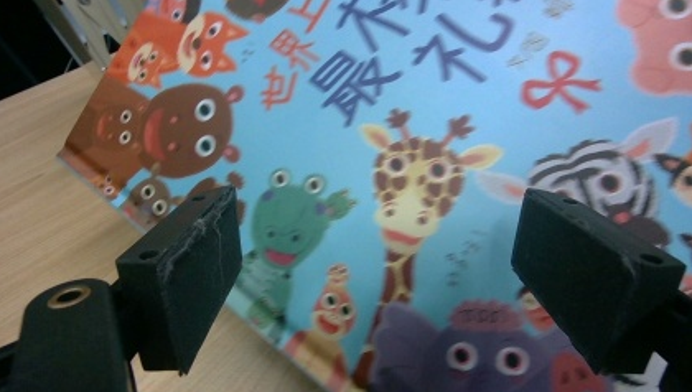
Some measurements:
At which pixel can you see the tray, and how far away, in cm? tray not visible
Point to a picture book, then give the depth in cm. (422,154), 13.3 centimeters
